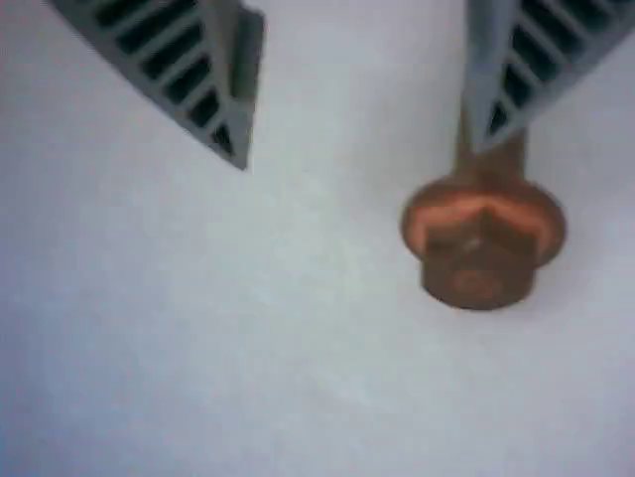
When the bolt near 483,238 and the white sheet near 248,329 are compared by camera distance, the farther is the white sheet.
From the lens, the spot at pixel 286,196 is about 14.2 cm away.
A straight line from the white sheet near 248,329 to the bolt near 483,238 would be 9.2 cm long.
